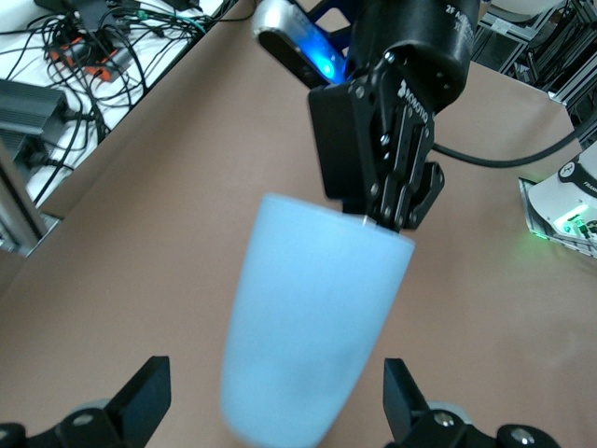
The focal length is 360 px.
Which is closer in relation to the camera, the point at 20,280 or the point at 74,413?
the point at 74,413

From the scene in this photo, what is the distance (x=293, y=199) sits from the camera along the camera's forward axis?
70.8 cm

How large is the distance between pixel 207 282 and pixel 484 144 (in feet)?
2.800

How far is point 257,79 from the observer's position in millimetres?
903

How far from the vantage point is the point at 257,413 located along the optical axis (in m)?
0.177

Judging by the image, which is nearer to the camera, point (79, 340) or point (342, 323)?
point (342, 323)

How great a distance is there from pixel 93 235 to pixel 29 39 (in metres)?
0.521

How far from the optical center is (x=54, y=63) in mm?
734

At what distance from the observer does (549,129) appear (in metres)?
1.157

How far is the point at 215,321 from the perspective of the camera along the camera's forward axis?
53.4cm

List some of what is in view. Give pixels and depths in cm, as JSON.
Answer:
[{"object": "cup", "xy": [312, 346], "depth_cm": 16.2}]

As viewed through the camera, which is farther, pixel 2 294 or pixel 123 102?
pixel 123 102

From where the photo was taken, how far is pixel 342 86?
0.172 m

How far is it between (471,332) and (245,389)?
1.886 feet

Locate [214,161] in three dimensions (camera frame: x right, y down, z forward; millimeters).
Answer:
(-172, -130, 711)

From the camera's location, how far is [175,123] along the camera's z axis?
29.25 inches

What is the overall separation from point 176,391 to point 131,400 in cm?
40.2

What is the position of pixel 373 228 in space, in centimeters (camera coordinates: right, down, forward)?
(3.1, 0.0, 15.7)
